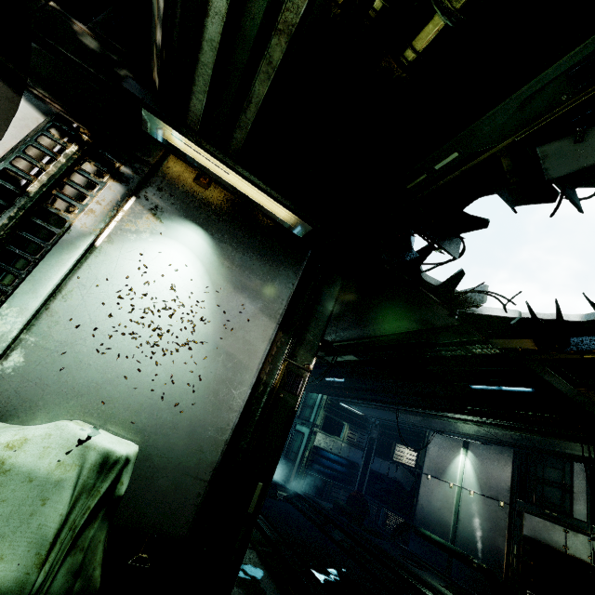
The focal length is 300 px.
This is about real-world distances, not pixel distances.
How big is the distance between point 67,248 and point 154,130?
1202 mm

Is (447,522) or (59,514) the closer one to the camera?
(59,514)

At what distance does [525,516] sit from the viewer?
8984mm

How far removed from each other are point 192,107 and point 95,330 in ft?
5.73

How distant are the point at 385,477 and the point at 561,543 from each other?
6855 mm

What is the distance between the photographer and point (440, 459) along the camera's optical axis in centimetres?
1202

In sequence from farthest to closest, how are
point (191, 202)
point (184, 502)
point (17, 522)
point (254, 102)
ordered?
point (191, 202) > point (184, 502) > point (254, 102) > point (17, 522)

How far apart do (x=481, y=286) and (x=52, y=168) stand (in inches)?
187

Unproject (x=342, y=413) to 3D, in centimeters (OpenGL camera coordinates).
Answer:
(234, -599, -1541)

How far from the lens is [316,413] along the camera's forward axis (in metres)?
14.7

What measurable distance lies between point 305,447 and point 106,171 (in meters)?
14.4

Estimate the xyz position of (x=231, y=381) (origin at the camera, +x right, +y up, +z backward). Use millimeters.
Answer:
(-553, -700, -2477)

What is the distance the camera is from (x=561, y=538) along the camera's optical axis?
8141 mm

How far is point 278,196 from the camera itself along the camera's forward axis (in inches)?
104

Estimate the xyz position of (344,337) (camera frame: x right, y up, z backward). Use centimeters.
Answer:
(106, -89, -673)

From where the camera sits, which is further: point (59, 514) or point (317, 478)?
point (317, 478)

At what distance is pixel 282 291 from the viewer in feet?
9.42

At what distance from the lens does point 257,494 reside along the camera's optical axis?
2389 mm

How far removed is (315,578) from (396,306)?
5.22 metres

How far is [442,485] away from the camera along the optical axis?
11.5 m

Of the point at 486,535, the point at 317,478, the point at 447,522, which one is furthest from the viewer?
the point at 317,478

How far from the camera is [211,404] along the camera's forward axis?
2369 mm
